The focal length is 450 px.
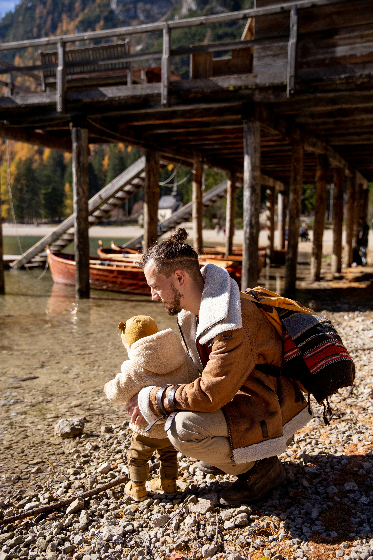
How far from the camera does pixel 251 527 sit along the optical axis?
2.58 meters

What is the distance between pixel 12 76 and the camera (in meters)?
11.5

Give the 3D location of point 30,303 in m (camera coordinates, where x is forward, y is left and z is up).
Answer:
(11.84, 4.11, -0.61)

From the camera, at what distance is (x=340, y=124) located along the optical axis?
10.8 metres

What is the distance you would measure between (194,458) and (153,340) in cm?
72

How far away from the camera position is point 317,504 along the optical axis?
2.74m

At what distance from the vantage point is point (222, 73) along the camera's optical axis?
34.4ft

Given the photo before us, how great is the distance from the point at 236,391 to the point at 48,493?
5.67ft

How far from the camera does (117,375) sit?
8.79 ft

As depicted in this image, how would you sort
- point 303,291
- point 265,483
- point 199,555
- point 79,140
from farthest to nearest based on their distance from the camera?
point 303,291 → point 79,140 → point 265,483 → point 199,555

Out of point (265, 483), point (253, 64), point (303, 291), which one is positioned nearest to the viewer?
point (265, 483)

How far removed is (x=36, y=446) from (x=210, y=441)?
2.17m

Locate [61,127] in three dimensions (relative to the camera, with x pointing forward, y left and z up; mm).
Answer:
(11750, 3271, 3980)

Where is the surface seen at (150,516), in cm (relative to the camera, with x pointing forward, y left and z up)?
(280, 23, -147)

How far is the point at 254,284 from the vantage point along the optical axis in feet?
31.3

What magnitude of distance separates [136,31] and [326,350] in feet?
27.5

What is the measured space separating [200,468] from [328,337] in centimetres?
134

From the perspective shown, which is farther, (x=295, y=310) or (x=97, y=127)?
(x=97, y=127)

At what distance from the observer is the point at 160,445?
9.42 feet

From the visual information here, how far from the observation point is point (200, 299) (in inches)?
104

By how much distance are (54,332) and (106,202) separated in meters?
9.39

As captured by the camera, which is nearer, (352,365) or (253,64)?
(352,365)

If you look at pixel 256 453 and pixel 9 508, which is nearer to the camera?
pixel 256 453
